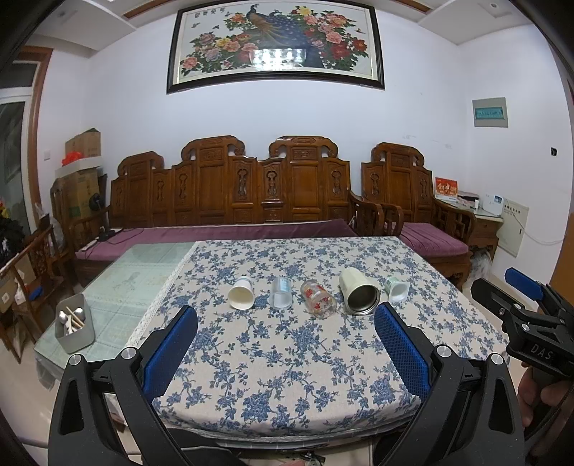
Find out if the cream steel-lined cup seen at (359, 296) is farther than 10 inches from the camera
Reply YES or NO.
YES
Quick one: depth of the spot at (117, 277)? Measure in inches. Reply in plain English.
From where the picture was taken, the spot at (117, 277) is about 26.4 inches away.
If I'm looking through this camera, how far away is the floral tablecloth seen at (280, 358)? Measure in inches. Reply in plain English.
Seen from the camera, the floral tablecloth seen at (280, 358) lies at a depth of 16.1 inches.
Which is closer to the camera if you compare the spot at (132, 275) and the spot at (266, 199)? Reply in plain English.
When the spot at (132, 275) and the spot at (266, 199) are compared by distance to the camera, the closer is the spot at (132, 275).
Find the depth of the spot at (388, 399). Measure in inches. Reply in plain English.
From the viewpoint of this photo, the spot at (388, 399) is 11.6 inches away.
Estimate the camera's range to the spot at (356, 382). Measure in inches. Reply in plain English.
The spot at (356, 382) lies at roughly 13.5 inches from the camera.
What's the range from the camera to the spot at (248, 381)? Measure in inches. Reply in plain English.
Along the camera's viewing axis, the spot at (248, 381) is 13.9 inches out.
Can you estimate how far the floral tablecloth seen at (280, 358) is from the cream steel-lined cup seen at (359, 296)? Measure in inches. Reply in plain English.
The Euclidean distance from the cream steel-lined cup seen at (359, 296) to the floral tablecloth seen at (280, 358) measures 10.6 inches.
